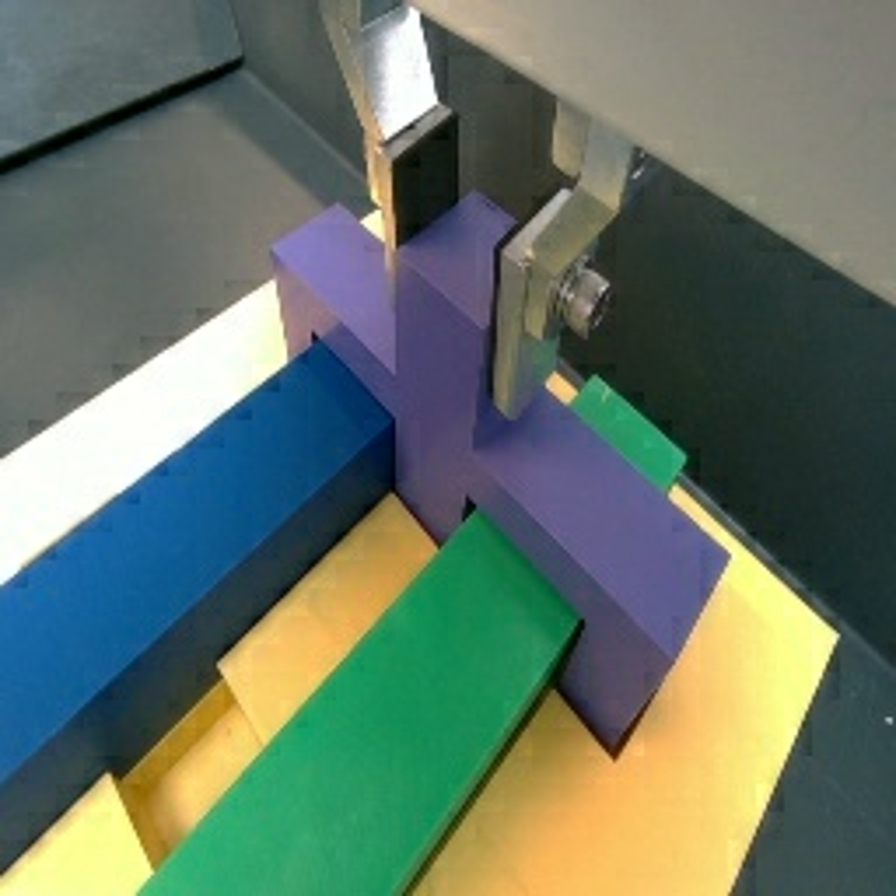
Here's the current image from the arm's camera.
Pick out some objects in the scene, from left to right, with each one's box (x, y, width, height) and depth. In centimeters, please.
1. blue bar: [0, 343, 396, 525], 13.8 cm
2. light wooden board: [0, 284, 287, 297], 18.8 cm
3. green bar: [144, 514, 434, 382], 12.4 cm
4. light wooden board: [220, 497, 214, 245], 16.8 cm
5. light wooden board: [416, 490, 420, 406], 15.2 cm
6. green bar: [570, 374, 116, 116], 18.3 cm

